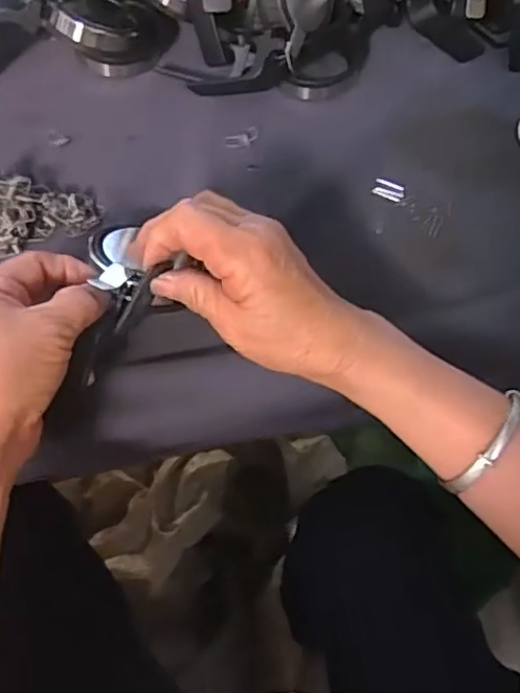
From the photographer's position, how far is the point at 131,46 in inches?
18.60

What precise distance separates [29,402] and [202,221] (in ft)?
0.391

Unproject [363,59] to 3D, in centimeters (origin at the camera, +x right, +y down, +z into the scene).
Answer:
(8.4, -23.4, 51.2)

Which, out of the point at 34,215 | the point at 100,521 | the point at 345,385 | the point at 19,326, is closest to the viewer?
the point at 19,326

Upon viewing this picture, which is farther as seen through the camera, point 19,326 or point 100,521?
point 100,521

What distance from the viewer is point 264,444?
70.8 cm

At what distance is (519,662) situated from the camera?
78.0 cm

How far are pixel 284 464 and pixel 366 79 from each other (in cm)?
40.3

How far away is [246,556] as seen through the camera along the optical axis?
0.678 metres

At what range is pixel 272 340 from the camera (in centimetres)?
32.3

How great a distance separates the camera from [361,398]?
33.8cm

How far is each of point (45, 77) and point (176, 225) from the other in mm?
269

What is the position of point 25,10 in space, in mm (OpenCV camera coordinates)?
(-167, -240, 444)

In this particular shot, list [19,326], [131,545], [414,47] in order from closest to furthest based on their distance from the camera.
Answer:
[19,326]
[414,47]
[131,545]

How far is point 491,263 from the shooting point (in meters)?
0.428

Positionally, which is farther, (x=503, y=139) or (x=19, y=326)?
(x=503, y=139)

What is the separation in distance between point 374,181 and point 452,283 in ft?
0.316

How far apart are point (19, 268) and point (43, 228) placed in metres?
0.095

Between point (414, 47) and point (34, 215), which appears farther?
point (414, 47)

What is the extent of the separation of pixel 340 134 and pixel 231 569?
44.5cm

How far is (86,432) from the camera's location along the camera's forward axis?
38.5 centimetres

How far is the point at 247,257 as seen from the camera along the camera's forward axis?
0.307 meters

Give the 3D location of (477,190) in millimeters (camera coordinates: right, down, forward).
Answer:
(154, -110, 450)
